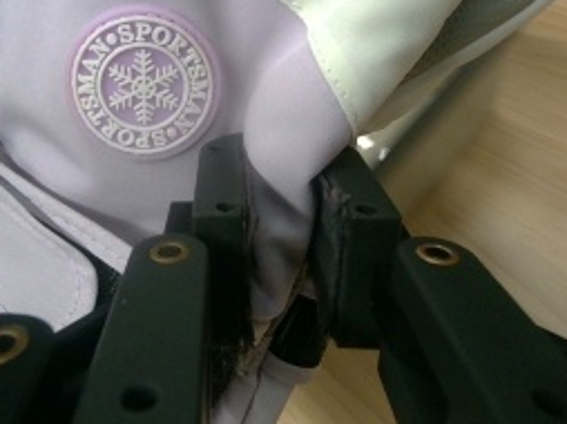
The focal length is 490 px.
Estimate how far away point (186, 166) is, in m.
0.102
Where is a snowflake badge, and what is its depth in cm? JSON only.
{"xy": [141, 85], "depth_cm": 9.2}
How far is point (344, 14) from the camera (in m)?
0.082
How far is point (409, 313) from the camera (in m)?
0.066
